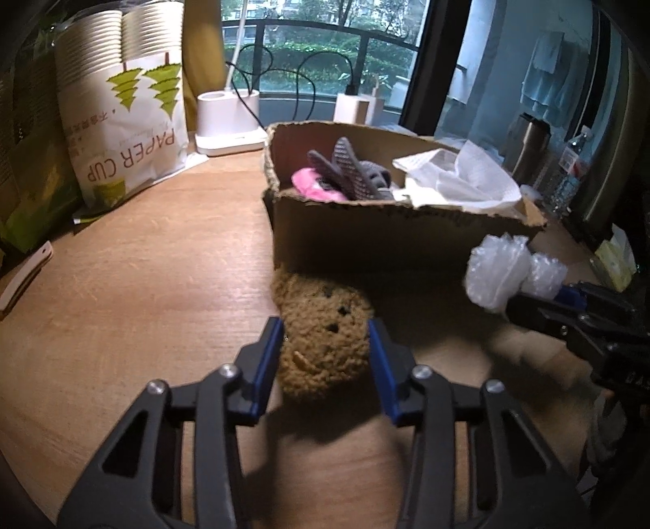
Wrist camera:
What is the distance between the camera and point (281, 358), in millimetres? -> Looking through the camera, point (281, 358) is about 110 millimetres away.
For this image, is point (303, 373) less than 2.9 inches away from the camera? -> no
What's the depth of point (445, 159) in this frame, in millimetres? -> From where the picture was taken, point (445, 159) is about 241 millimetres away.
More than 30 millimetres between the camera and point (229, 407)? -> yes
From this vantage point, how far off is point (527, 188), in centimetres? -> Point (527, 188) is at a depth of 37.0 centimetres.
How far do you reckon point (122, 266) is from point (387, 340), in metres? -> A string stretched from point (122, 266) to point (387, 340) would measure 0.191 metres.
